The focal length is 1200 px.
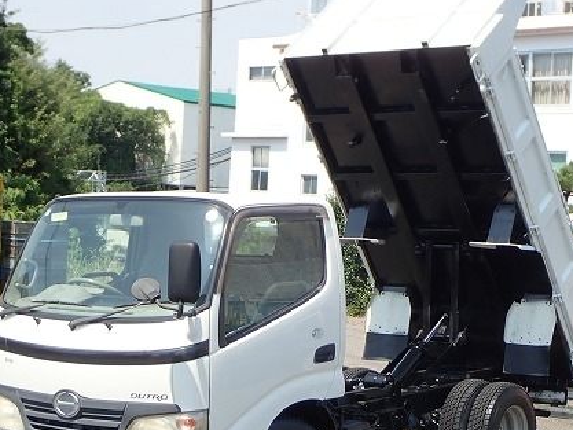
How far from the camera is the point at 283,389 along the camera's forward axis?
734 centimetres

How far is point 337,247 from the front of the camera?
315 inches

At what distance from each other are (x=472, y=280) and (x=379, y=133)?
155 cm

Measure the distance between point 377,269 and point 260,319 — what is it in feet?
11.2

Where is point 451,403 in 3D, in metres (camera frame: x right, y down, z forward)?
(1.25, 1.43, 9.04)

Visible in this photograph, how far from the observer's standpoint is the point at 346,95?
30.6 ft

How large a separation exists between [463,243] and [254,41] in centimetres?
3462

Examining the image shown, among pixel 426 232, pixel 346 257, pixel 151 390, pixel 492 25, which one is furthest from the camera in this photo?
pixel 346 257

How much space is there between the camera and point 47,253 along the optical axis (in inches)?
298

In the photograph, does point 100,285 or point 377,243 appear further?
point 377,243

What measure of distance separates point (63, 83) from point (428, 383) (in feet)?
104

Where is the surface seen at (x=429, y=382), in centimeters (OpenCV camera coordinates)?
(116, 136, 969)

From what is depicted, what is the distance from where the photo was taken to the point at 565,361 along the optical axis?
394 inches

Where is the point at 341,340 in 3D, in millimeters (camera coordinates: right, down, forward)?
(367, 834, 7957)

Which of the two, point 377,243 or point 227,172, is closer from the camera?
point 377,243

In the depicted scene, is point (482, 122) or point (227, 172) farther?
point (227, 172)

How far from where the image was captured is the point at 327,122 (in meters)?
9.69

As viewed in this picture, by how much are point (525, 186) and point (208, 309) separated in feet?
10.7

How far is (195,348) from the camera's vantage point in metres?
6.75

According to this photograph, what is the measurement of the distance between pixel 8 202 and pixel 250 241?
23.8 m

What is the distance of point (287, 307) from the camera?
7.50 metres

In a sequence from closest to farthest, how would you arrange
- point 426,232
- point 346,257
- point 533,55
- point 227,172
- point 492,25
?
point 492,25 → point 426,232 → point 346,257 → point 533,55 → point 227,172

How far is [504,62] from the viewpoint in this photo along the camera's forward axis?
8.82m
